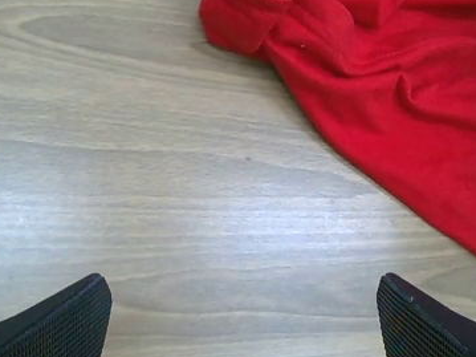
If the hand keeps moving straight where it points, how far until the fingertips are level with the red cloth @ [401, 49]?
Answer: approx. 9.5 in
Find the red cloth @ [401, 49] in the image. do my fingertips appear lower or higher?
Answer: lower
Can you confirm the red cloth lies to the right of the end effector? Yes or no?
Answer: yes
